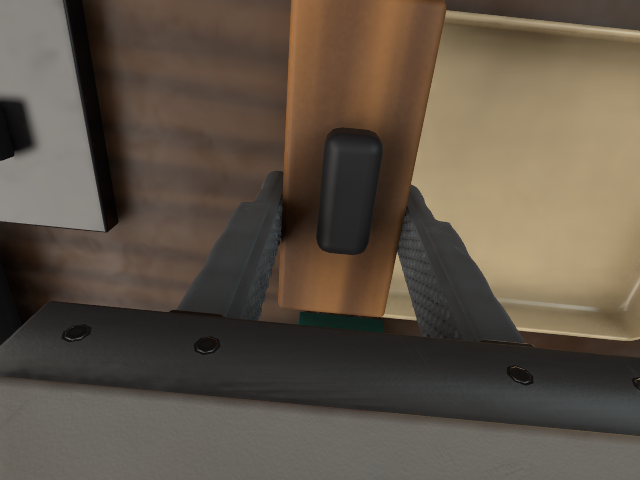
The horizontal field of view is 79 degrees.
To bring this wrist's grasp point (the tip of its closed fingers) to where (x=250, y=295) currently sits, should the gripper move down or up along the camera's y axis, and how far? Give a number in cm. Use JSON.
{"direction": "down", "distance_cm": 3.7}

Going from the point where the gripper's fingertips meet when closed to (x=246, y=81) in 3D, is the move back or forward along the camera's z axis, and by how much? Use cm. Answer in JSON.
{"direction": "forward", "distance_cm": 4.4}

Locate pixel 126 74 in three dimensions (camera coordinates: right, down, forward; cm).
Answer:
(-12.5, -10.7, 25.1)

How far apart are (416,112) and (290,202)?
6.3 centimetres

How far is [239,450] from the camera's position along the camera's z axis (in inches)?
2.13

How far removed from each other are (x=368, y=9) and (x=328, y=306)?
129mm

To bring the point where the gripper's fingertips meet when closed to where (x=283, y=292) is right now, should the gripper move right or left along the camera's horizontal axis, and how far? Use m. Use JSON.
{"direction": "left", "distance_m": 0.029}

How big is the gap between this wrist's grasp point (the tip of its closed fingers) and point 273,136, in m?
0.088

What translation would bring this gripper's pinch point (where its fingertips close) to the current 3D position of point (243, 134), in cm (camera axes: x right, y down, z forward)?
(-6.3, -5.0, 6.0)

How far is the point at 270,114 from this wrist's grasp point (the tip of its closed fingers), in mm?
92

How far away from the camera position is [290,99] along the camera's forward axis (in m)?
0.151

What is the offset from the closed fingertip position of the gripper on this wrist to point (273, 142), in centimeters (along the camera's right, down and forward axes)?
(-4.3, -4.5, 6.1)

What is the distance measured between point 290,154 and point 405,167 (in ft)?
0.157

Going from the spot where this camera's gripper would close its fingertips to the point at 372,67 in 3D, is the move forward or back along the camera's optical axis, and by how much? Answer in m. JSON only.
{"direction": "back", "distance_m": 0.062}

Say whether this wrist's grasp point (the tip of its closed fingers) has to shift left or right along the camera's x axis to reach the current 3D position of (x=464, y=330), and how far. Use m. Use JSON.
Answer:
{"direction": "right", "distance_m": 0.026}

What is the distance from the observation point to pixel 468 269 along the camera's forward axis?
0.418ft

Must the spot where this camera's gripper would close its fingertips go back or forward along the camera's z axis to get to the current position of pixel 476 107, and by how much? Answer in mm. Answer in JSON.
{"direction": "forward", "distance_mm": 42}

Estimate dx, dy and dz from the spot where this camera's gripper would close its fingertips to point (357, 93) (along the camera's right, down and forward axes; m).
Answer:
(0.003, -0.034, -0.058)

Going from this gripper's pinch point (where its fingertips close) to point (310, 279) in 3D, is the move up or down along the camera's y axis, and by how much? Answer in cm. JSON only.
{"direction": "down", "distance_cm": 4.1}

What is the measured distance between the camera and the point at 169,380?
64 millimetres
